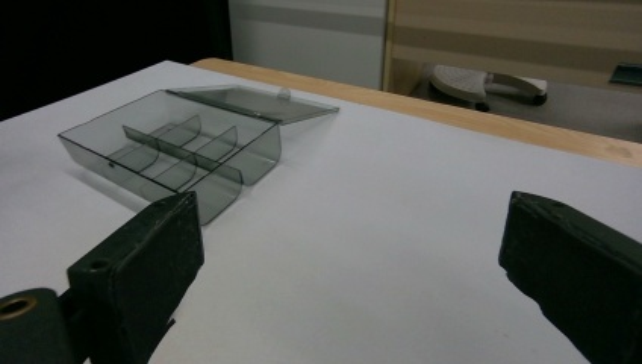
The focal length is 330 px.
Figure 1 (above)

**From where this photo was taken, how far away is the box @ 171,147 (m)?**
0.336m

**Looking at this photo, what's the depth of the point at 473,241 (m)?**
0.250m

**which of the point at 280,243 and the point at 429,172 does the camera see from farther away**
the point at 429,172

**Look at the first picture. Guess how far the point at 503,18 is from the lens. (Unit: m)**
1.163m

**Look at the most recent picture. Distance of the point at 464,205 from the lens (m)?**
0.283m

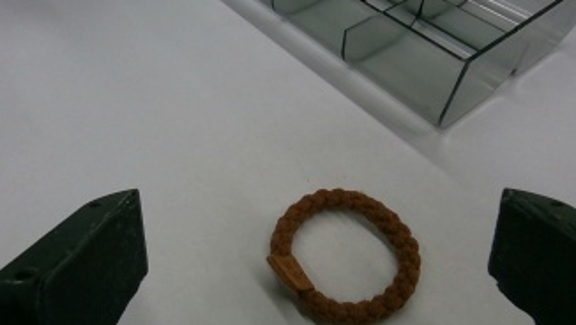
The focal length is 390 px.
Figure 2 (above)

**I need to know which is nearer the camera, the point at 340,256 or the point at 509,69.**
the point at 340,256

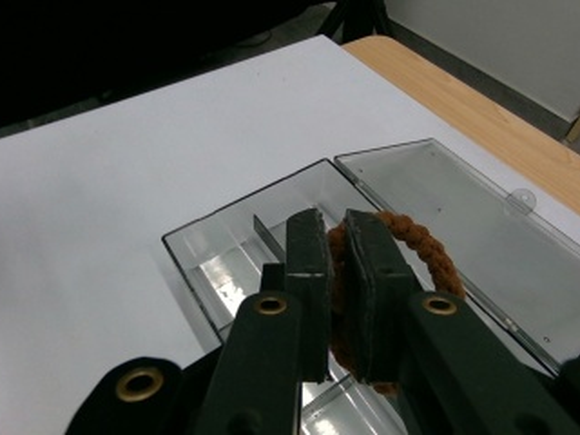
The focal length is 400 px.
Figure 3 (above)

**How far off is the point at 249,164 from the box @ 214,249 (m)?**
0.097m

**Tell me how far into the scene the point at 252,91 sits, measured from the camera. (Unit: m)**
0.399m

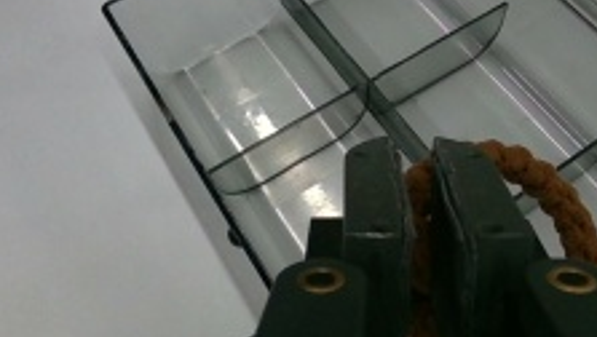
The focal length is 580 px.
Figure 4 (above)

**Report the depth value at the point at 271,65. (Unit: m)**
0.223m

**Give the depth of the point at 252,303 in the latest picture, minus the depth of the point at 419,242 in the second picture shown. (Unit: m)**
0.040m

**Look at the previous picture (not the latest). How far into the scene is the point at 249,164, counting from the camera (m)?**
0.332m

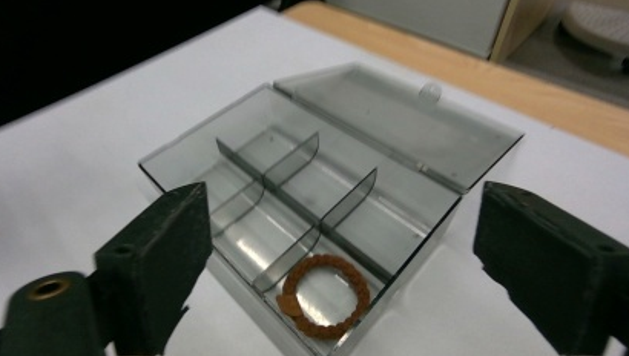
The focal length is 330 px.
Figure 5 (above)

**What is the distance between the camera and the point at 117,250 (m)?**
0.066m

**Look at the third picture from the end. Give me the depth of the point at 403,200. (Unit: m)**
0.301m

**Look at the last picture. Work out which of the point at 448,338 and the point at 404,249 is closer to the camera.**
the point at 448,338

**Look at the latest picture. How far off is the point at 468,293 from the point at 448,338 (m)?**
0.031m

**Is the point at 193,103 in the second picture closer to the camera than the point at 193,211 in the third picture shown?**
yes

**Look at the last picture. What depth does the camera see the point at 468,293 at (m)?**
0.203m

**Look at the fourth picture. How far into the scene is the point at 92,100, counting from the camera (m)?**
0.228m

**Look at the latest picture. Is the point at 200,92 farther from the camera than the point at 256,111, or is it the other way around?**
the point at 200,92

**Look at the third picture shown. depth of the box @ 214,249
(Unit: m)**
0.263m

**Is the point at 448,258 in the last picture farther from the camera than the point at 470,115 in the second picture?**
yes

